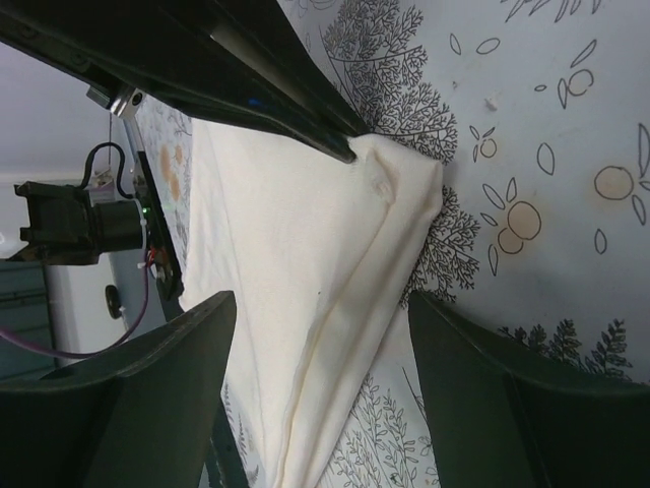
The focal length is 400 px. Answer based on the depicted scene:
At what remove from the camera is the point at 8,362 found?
1.982 m

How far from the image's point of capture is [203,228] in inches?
13.51

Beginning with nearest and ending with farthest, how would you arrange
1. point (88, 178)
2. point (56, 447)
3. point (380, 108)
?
point (56, 447) → point (380, 108) → point (88, 178)

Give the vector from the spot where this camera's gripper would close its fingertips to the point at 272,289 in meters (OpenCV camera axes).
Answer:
(-0.030, 0.005, 0.089)

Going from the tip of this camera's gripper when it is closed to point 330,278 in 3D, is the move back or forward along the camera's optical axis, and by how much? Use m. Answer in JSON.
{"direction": "forward", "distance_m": 0.035}

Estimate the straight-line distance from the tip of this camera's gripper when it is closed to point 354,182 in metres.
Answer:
0.050

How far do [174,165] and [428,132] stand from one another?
0.328 meters

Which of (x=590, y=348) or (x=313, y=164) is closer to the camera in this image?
(x=590, y=348)

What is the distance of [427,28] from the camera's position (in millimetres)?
134

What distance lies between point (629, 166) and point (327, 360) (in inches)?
5.33

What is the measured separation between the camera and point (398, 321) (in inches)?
6.38

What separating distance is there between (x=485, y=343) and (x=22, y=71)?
75.0cm

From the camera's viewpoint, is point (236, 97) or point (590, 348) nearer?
point (590, 348)

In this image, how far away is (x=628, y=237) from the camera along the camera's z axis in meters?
0.094

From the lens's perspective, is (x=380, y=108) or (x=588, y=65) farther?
(x=380, y=108)

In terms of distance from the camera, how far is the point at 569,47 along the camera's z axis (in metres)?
0.099

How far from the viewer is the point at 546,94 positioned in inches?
4.14

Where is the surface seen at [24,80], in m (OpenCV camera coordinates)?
(-0.456, -0.254, 0.599)

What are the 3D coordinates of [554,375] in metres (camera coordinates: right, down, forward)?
(0.042, 0.023, 0.072)

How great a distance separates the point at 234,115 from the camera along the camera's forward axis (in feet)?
0.535

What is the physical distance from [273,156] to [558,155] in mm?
148

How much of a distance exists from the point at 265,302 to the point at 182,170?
20.0cm

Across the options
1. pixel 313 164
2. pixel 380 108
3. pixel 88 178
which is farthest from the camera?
pixel 88 178

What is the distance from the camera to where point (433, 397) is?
0.118 m

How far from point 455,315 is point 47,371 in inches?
98.12

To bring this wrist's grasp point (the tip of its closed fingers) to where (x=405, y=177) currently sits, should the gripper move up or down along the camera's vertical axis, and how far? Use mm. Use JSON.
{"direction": "up", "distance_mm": 44}

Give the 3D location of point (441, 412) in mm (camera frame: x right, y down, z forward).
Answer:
(32, 45, 110)
